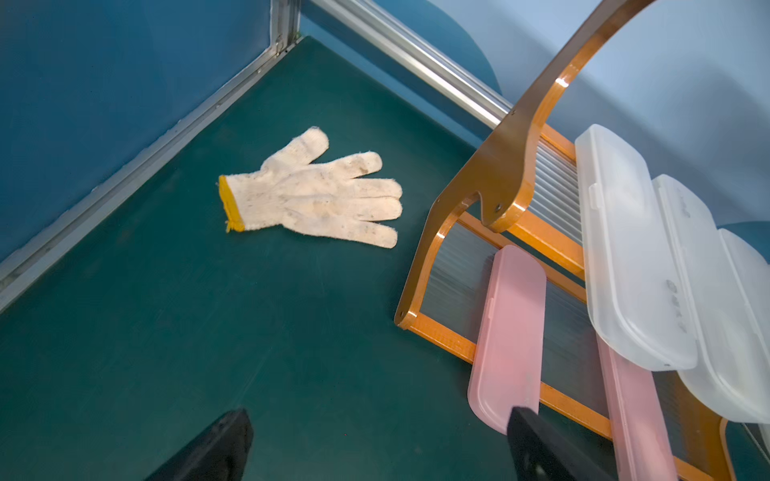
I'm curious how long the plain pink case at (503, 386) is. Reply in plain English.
Physically, the plain pink case at (503, 386) is about 21 cm in length.
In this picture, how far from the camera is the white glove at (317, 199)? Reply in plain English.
The distance between the lens and the white glove at (317, 199) is 30 cm.
